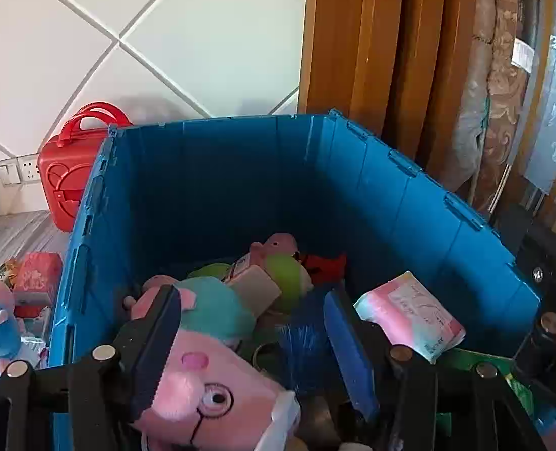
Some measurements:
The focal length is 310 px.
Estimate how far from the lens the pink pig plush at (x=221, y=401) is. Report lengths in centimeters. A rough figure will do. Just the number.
16
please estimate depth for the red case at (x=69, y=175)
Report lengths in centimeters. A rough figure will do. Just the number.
53
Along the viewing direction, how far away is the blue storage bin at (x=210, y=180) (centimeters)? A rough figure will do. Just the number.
53
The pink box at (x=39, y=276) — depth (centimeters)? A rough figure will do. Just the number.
45
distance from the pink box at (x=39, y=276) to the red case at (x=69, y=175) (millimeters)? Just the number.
220
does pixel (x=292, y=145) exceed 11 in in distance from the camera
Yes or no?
Yes
